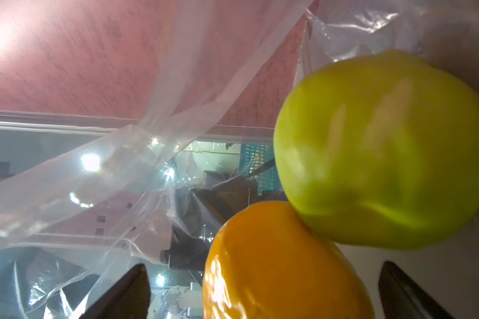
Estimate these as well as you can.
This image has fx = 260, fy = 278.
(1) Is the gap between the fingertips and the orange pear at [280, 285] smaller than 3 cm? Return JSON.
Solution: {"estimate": true}
